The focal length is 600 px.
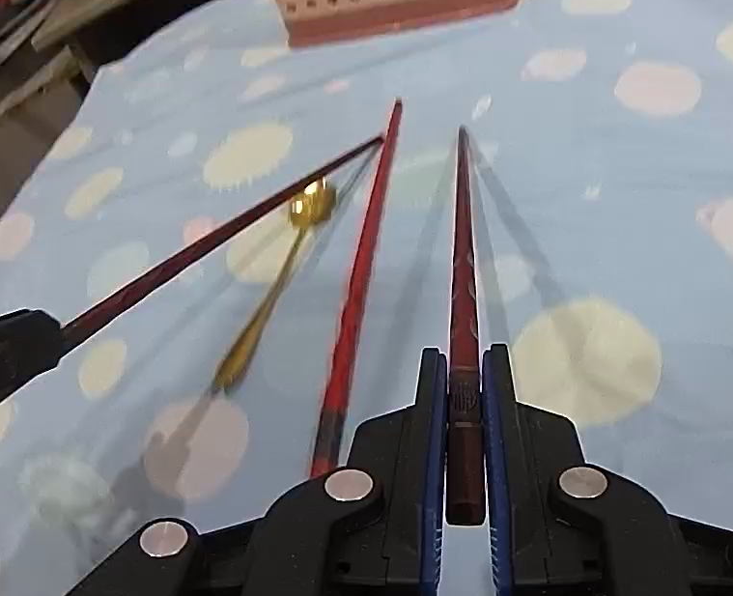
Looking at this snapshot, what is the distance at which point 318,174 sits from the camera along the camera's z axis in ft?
1.026

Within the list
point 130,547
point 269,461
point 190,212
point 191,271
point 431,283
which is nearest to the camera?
point 130,547

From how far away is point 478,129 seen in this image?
300 millimetres

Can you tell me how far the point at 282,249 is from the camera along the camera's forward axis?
0.293 m

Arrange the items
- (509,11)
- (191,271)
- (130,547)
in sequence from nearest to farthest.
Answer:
(130,547)
(191,271)
(509,11)

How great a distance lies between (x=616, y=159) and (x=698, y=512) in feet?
0.545

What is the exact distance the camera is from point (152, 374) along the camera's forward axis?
269 mm

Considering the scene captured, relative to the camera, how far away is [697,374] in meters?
0.176

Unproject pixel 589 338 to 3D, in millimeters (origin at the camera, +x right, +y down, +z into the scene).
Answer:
(78, 15, 201)

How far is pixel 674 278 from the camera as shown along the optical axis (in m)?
0.203

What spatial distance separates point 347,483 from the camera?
0.080 metres

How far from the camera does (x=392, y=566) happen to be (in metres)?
0.069

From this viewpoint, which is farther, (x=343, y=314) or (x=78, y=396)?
(x=78, y=396)

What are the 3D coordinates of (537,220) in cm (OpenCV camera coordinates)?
(7.2, -3.2, 24.6)

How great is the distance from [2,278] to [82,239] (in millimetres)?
81

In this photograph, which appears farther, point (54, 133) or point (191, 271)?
point (54, 133)

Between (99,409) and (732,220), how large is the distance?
29.5cm

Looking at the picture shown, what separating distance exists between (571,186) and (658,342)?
0.299 feet

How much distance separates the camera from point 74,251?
36.6cm

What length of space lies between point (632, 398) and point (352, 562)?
14.0 cm

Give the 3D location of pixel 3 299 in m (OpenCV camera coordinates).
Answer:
(-0.255, 0.010, 0.363)

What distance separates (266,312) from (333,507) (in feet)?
0.650

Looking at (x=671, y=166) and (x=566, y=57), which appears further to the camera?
(x=566, y=57)
